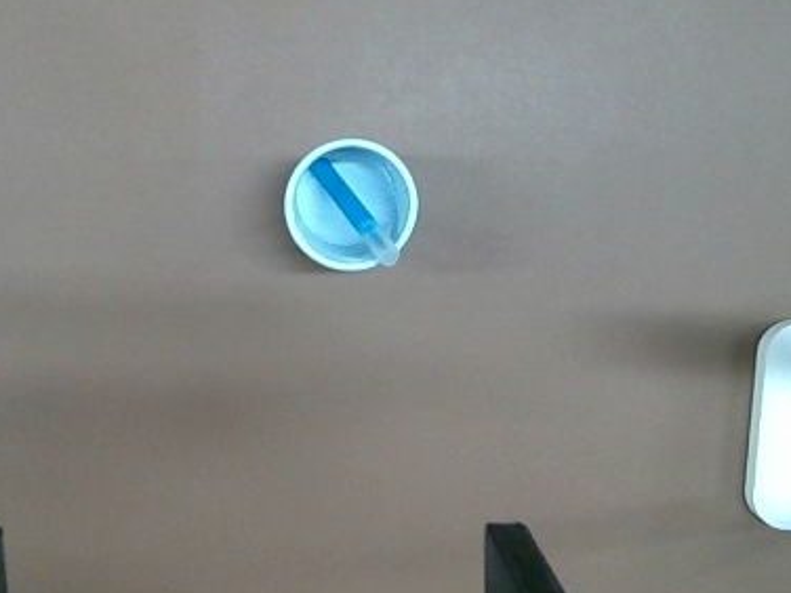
Does the end effector need a leftward or rightward shift to align with the blue marker at (386, 253)?
Confirmed: right.
Along the gripper's forward direction, how far do the fingertips have left to the blue marker at (386, 253)? No need to be exact.
15 in forward.
